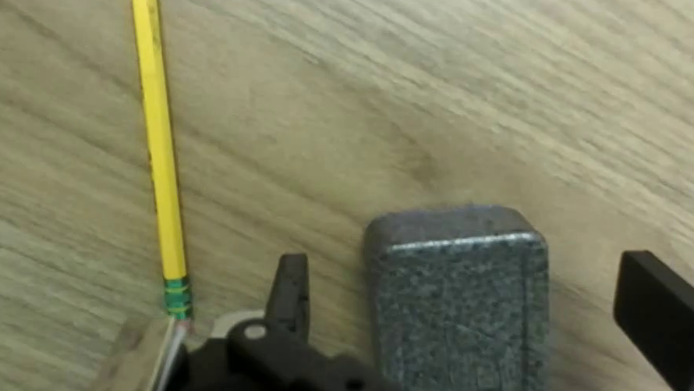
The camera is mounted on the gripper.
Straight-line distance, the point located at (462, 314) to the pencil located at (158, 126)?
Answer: 11.1 centimeters
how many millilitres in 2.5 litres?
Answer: 2500 millilitres
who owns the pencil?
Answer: I can't tell who owns it from the photo.
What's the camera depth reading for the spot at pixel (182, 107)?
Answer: 18.5 centimeters
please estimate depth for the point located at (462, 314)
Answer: 17.1 centimeters
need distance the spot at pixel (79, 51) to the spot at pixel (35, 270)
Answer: 7.6 centimeters
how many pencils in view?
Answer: There is one pencil in view.
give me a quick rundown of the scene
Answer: A yellow pencil and a speckled grey block are on a wood-grain surface. Black gripper parts show along the bottom and at the right edge, and the block is between the fingers.
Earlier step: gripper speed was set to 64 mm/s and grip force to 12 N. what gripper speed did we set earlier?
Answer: The gripper speed was set to 64 mm/s.
